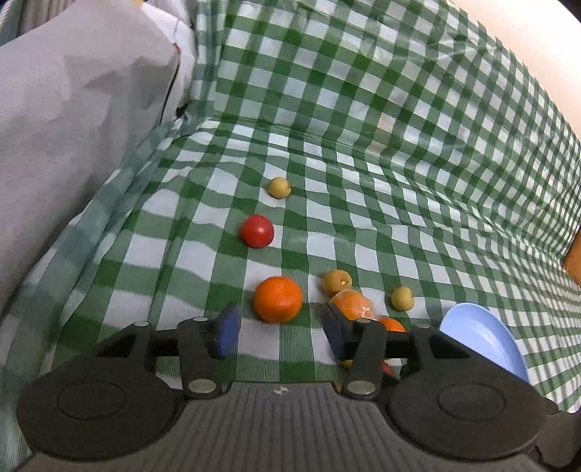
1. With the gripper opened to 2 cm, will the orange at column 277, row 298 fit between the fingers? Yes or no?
no
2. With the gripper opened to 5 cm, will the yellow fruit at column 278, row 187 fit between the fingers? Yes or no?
yes
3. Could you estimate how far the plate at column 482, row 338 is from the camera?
Its depth is about 25.7 cm.
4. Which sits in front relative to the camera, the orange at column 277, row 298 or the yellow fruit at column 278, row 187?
The orange, I think.
